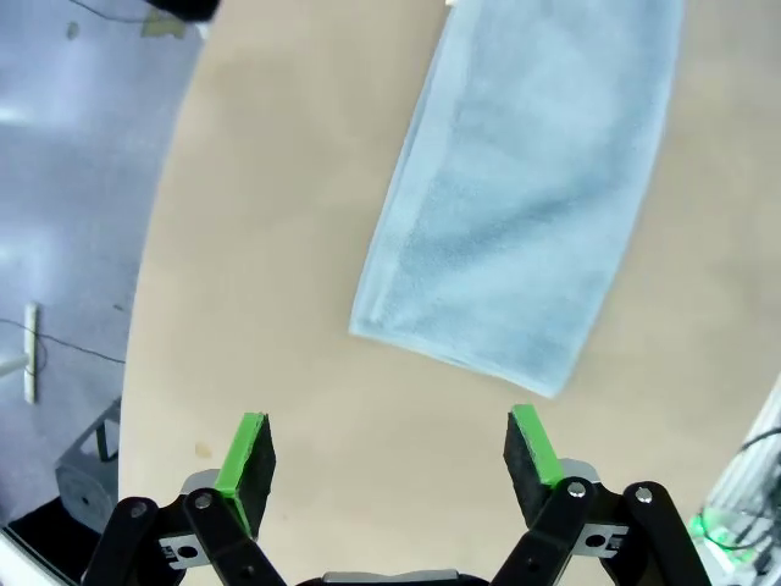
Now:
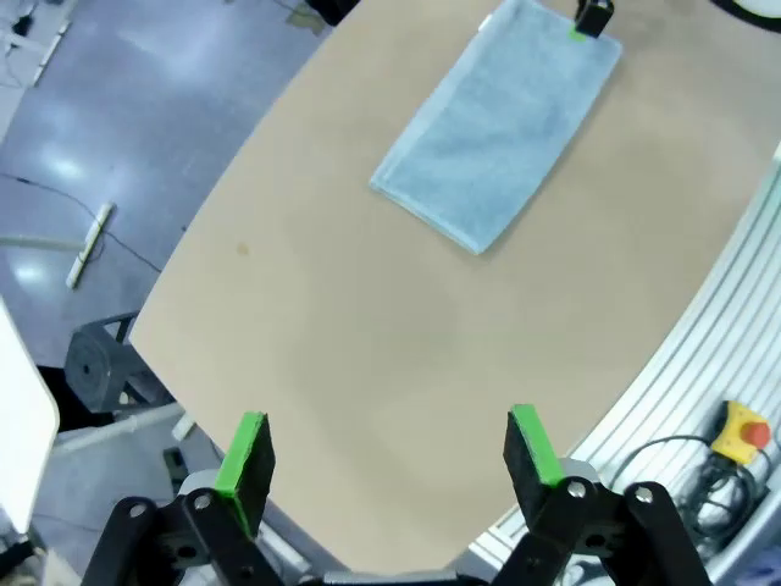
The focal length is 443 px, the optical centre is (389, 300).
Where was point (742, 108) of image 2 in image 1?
out of view
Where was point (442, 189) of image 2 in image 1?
[473, 314]
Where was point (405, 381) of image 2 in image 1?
[486, 553]
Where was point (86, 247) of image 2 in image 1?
[29, 358]
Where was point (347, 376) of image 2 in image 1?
[410, 566]
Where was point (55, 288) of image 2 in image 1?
[19, 407]
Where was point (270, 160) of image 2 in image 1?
[182, 325]
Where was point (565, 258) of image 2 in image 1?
[666, 358]
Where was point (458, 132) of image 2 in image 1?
[472, 210]
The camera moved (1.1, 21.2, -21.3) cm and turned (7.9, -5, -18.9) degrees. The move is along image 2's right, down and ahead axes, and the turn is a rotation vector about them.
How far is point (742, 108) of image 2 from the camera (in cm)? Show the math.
Match in image 1: out of view, so can't triangulate
Depth ≈ 41.9 cm
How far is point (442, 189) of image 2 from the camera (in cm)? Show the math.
Match in image 1: (473, 314)
Lens distortion: small
Without the rotation = (473, 314) rotated by (-7.9, 5, 18.9) degrees = (495, 410)
Shift in y = 410 − 189 = 221 px
Pixels from centre = 410 − 300 = 110 px
Depth = (focal length × move down − pixels from centre × move ahead) / shift = (443 × 21.2 − 110 × (-21.3)) / 221 = (9391.6 − (-2343)) / 221 = 11734.6 / 221 = 53.1 cm
